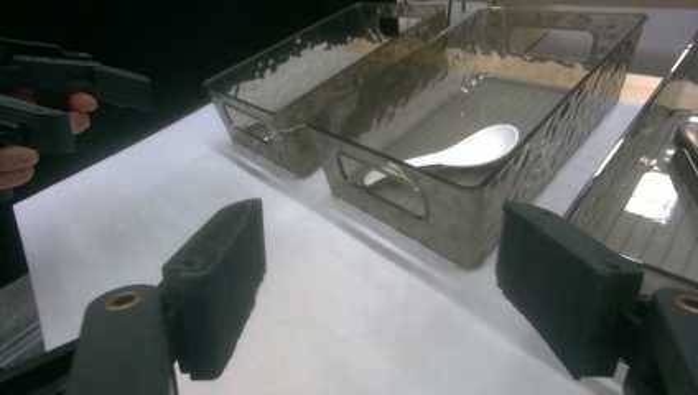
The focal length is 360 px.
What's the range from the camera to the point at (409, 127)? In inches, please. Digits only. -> 14.8
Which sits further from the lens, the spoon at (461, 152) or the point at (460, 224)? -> spoon at (461, 152)
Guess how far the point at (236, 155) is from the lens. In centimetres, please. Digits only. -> 41.4
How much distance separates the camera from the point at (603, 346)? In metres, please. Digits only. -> 0.065
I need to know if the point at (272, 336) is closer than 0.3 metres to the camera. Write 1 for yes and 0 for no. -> 1
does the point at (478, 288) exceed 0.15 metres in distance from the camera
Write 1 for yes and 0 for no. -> 1
